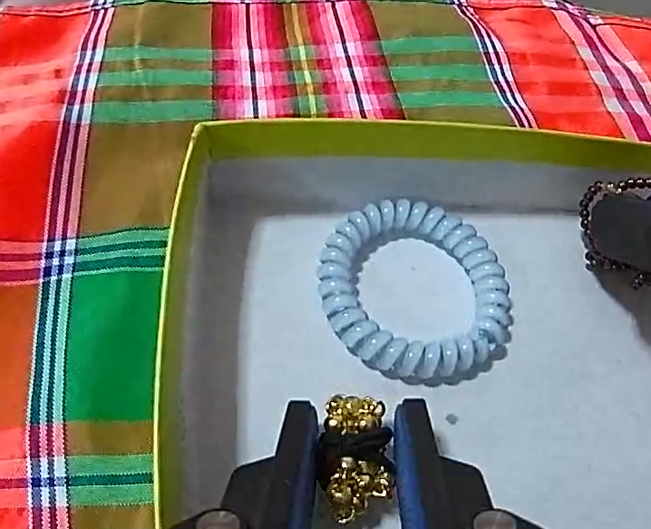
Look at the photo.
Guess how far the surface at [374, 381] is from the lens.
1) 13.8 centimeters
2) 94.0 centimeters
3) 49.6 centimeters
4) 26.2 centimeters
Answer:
1
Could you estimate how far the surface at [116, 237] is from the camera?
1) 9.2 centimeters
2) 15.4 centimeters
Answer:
2
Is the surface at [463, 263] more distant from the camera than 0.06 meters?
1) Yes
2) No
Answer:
1
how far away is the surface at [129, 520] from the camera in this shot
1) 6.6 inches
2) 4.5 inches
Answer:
2
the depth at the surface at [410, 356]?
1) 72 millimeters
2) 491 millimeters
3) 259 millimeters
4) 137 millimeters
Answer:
4
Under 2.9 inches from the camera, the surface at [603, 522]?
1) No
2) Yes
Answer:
1
